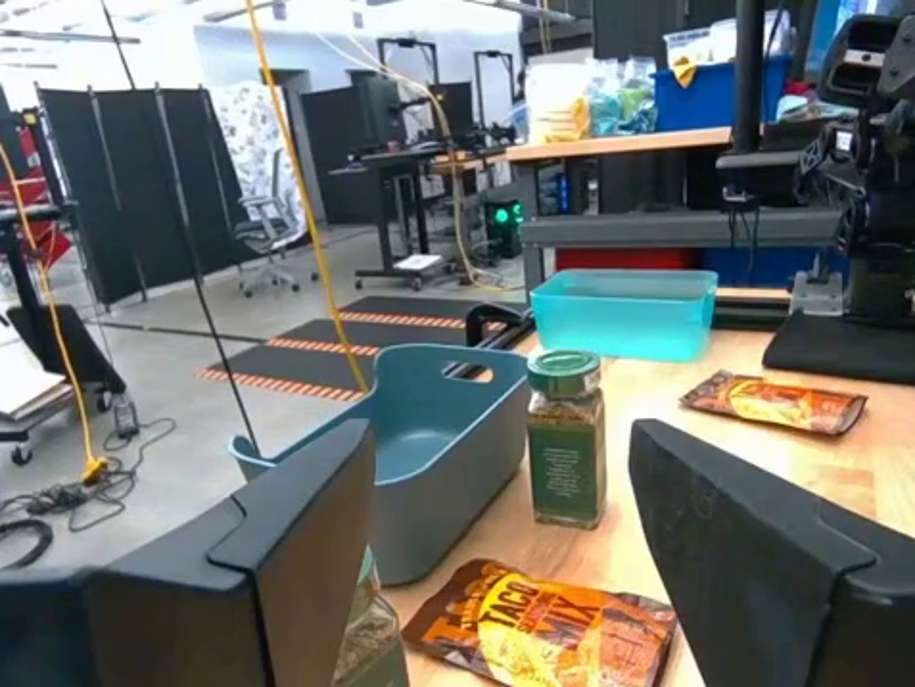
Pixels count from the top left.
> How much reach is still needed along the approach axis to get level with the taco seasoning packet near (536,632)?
It's 0.138 m.
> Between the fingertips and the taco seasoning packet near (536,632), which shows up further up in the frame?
In the frame, the fingertips appear further up.
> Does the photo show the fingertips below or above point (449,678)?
In the photo, the fingertips are above point (449,678).
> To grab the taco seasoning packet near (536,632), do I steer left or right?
Right, no doubt.
